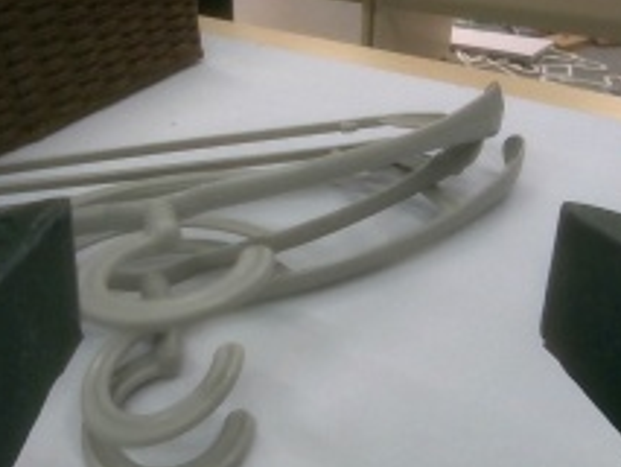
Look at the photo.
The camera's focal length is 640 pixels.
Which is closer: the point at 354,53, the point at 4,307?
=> The point at 4,307.
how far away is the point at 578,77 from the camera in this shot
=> Approximately 219.5cm.
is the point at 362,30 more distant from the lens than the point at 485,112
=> Yes.
